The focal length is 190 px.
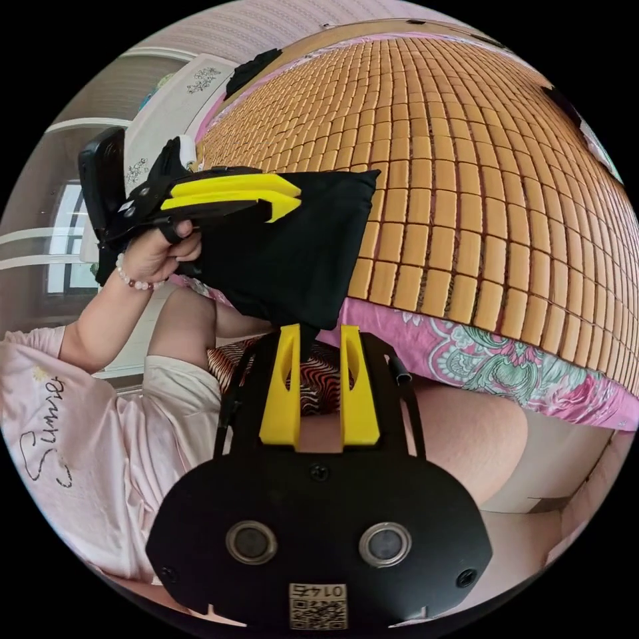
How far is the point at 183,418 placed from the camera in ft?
0.850

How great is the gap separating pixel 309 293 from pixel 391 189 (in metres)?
0.153

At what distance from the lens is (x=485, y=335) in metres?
0.134

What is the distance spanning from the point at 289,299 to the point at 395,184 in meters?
0.185

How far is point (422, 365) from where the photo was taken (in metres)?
0.180

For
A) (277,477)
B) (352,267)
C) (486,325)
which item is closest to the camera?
(277,477)

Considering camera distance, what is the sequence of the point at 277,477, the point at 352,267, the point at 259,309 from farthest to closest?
the point at 259,309 > the point at 352,267 > the point at 277,477

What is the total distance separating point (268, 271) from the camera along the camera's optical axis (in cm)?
23.3

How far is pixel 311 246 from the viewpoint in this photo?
202 mm

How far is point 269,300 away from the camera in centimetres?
24.2

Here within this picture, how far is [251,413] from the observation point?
0.065 metres

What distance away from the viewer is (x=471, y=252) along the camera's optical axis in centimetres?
13.1

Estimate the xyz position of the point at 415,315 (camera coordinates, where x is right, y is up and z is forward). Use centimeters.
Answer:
(9.4, 1.0, 16.9)

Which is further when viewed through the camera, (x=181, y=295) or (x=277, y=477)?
(x=181, y=295)

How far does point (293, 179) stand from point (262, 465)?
0.294 m

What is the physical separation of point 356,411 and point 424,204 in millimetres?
200

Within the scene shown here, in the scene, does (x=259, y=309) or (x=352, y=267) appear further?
(x=259, y=309)

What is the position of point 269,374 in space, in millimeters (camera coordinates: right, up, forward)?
(-23, -22, 83)

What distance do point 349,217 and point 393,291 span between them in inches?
3.64

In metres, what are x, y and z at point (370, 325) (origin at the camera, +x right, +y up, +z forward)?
(0.055, 0.000, 0.199)

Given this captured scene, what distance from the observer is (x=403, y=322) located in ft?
0.582

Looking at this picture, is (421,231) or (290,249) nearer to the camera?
(421,231)

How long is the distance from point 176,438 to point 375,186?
1.509ft
